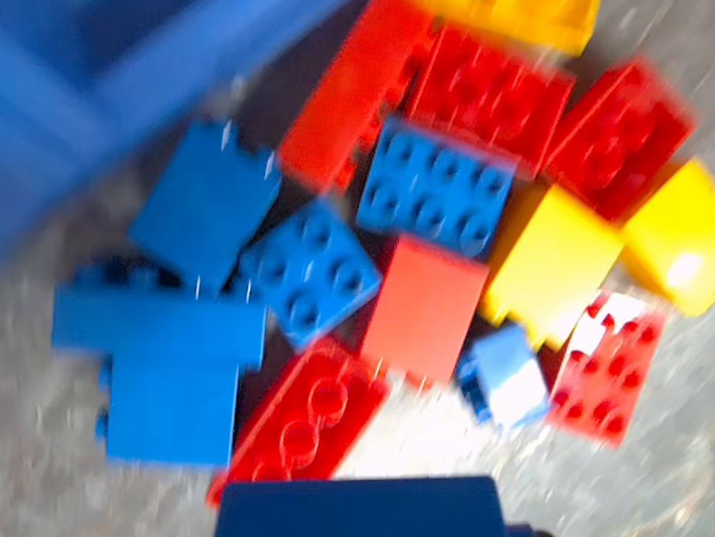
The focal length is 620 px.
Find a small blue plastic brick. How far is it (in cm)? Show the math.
Location: (434, 190)
Edge pixels: (369, 169), (502, 210)
Size in the image = sqrt((502 - 369)**2 + (210 - 169)**2) = 139 px
Physical size ~ 4.7 cm
Distance from the camera = focal length * physical size / size in the image = 620 * 4.7 / 139 = 21.0 cm
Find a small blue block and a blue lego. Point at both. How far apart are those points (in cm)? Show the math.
Small blue block: at (501, 381), depth ~ 20.4 cm
Blue lego: at (195, 225), depth ~ 18.9 cm
Gap across the image ~ 10.8 cm
Depth gap = 20.4 - 18.9 = 1.5 cm
Distance = sqrt(gap across the image**2 + depth gap**2) = sqrt(10.8**2 + 1.5**2) = 10.9 cm
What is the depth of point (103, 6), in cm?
20.6
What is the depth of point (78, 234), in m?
0.216
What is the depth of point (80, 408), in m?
0.220
